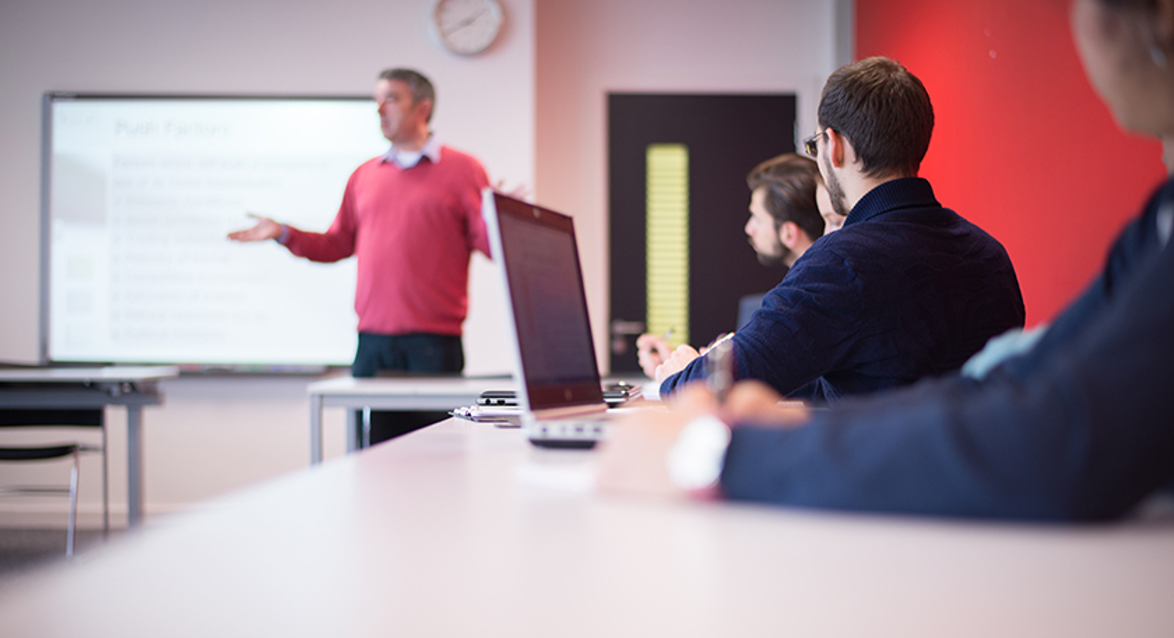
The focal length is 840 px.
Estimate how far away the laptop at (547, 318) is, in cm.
117.8
